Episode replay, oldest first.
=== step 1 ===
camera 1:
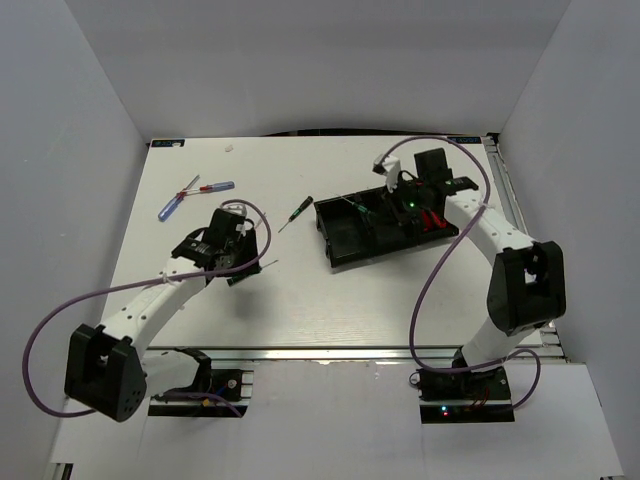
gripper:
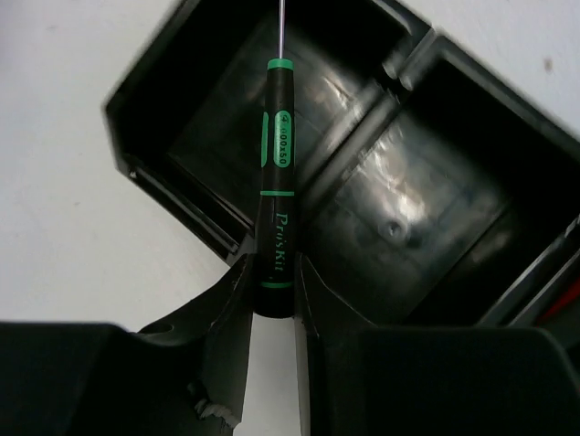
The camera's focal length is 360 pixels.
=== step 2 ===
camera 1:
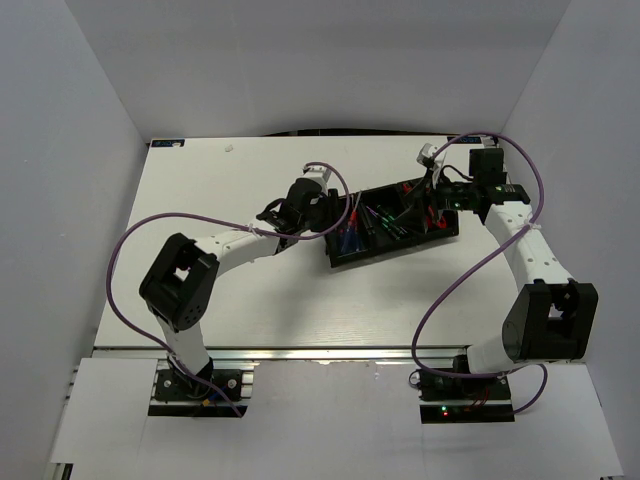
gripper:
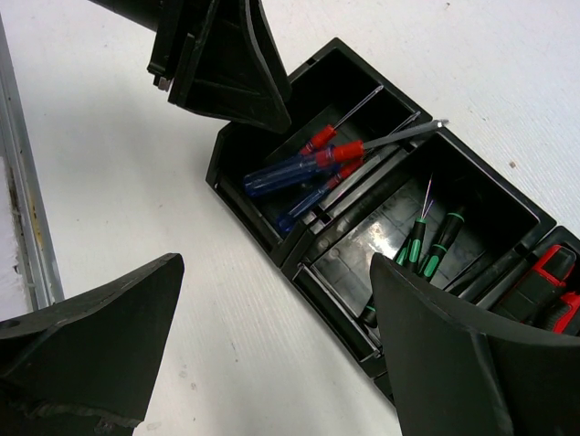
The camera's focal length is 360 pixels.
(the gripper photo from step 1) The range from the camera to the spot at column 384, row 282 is 0.26 m.
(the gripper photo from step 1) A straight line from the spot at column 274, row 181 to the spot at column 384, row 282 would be 0.16 m long.
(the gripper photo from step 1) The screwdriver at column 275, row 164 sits 0.14 m from the camera.
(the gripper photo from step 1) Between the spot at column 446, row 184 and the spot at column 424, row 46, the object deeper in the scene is the spot at column 446, row 184.
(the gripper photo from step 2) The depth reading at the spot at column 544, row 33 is 0.38 m.
